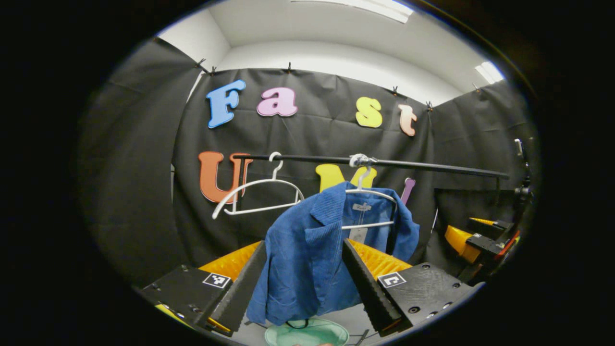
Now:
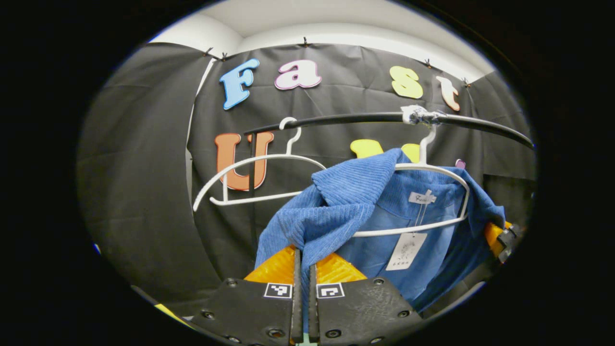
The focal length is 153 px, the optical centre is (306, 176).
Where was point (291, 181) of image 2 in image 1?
[266, 196]
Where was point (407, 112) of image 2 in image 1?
[353, 159]
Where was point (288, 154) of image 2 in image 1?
[274, 179]
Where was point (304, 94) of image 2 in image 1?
[281, 122]
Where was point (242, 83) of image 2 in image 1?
[227, 104]
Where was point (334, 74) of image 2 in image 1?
[308, 104]
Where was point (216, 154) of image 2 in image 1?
[199, 170]
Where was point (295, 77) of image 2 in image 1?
[275, 104]
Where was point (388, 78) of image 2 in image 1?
[354, 109]
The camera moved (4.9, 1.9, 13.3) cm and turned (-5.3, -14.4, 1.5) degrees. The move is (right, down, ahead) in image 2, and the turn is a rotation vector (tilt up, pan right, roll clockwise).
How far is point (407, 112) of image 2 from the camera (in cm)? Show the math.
Same point in image 1: (353, 159)
Lens distortion: too large to triangulate
Depth ≈ 14.7 cm
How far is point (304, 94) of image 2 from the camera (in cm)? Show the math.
Same point in image 1: (281, 122)
Lens distortion: too large to triangulate
Depth ≈ 54.9 cm
